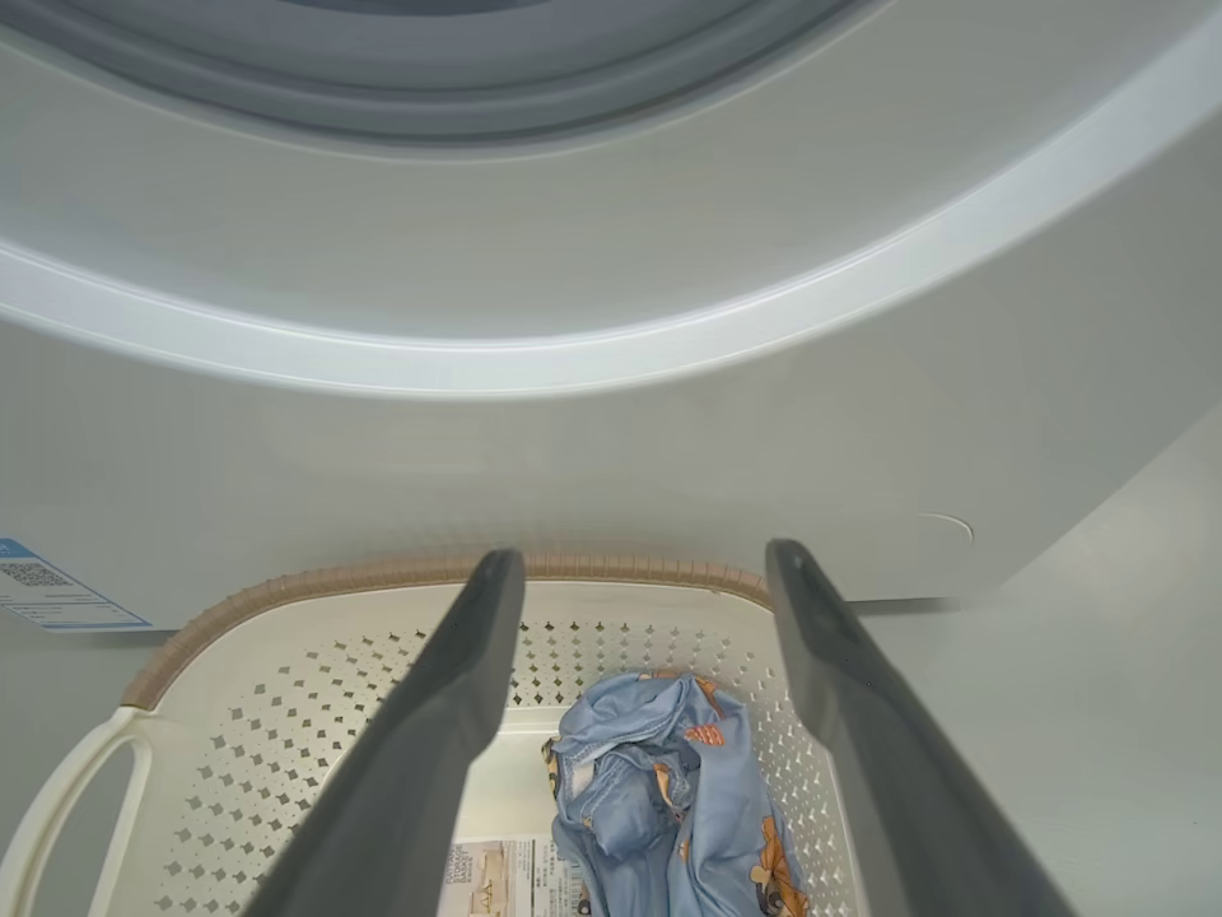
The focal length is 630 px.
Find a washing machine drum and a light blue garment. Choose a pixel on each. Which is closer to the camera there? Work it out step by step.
Washing machine drum: at (420, 71), depth ~ 15.1 cm
Light blue garment: at (675, 851), depth ~ 27.1 cm
Comparison: 15.1 < 27.1
Closer to the camera: washing machine drum
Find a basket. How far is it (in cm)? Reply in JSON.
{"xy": [251, 702], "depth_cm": 26.3}
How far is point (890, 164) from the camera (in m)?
0.180
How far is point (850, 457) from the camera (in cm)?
26.5
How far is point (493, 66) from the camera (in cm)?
15.3
